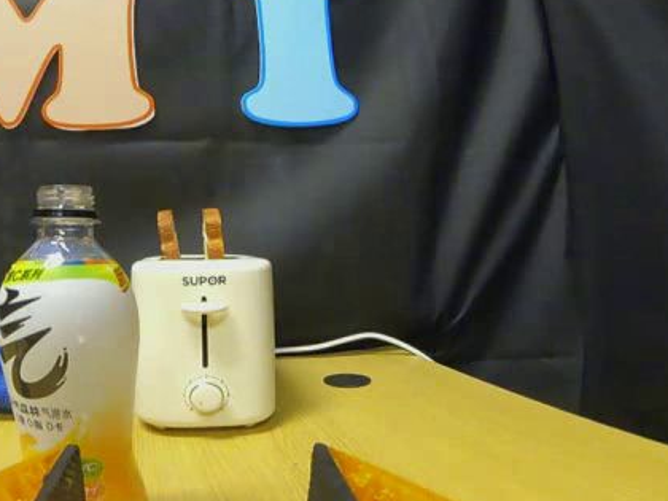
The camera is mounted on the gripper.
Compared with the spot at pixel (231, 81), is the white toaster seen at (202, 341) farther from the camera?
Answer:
no
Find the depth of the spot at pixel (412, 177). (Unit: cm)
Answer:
about 89.5 centimetres
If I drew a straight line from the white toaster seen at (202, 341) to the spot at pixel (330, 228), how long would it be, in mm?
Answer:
about 447 millimetres
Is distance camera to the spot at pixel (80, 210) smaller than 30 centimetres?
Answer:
yes
